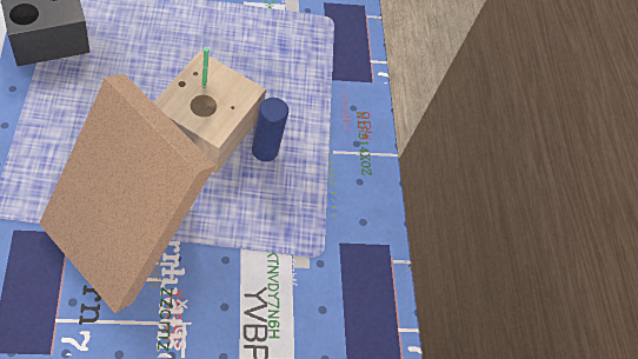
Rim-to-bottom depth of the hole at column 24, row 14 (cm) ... 2.2
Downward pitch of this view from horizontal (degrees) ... 60
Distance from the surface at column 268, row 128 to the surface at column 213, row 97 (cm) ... 7.7
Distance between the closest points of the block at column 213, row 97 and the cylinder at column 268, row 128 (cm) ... 1.3
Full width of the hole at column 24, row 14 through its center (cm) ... 3.2
